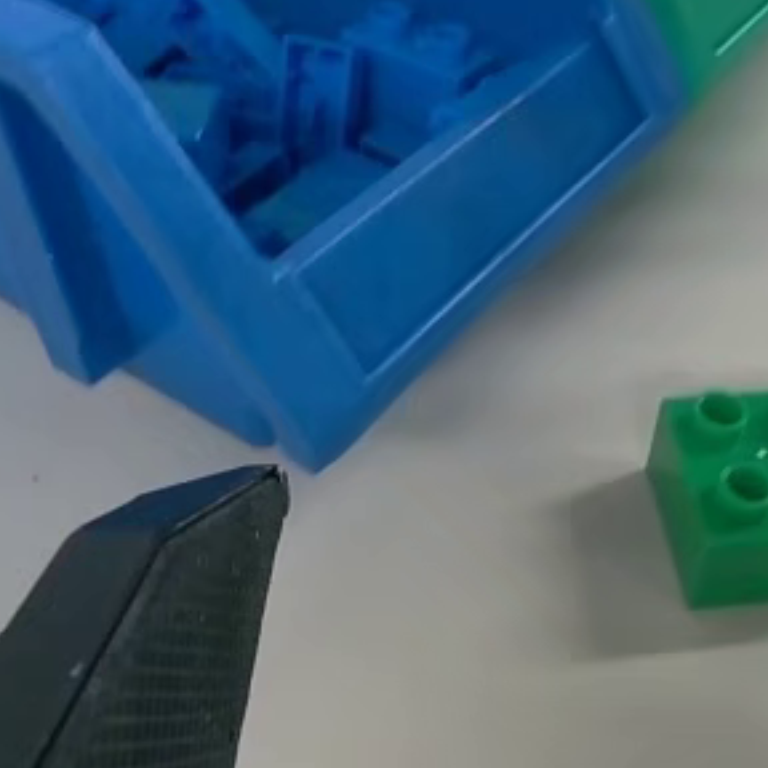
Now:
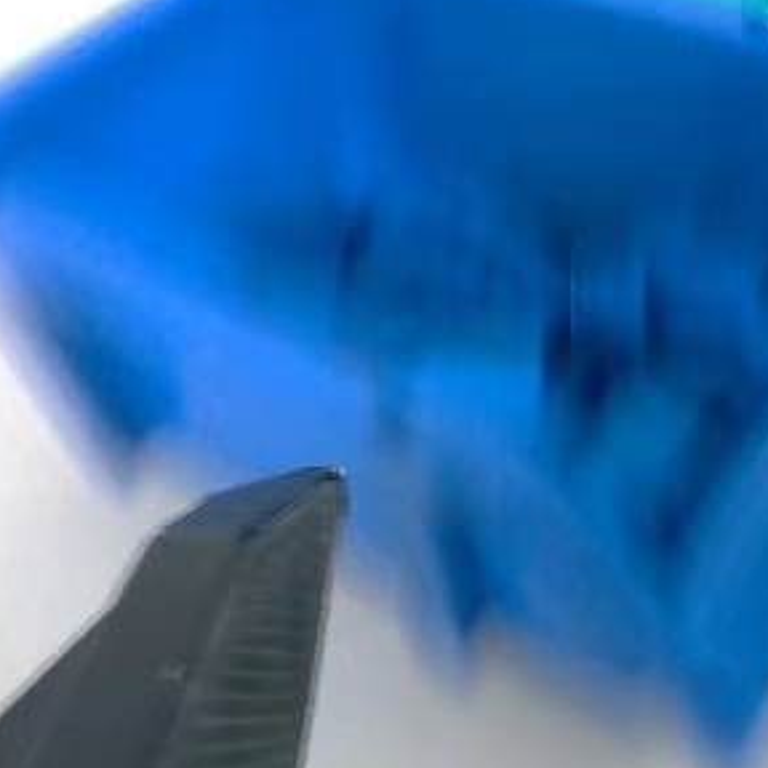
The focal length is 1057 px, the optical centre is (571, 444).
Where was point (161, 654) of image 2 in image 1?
on the gripper
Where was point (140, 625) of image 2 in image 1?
on the gripper
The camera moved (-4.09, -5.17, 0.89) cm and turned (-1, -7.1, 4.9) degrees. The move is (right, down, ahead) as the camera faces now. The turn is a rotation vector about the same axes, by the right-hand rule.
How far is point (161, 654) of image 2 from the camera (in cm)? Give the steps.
Match in image 1: it moves with the camera, so can't triangulate
Depth ≈ 6.6 cm
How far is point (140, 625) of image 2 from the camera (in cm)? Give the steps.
Match in image 1: it moves with the camera, so can't triangulate
Depth ≈ 6.9 cm
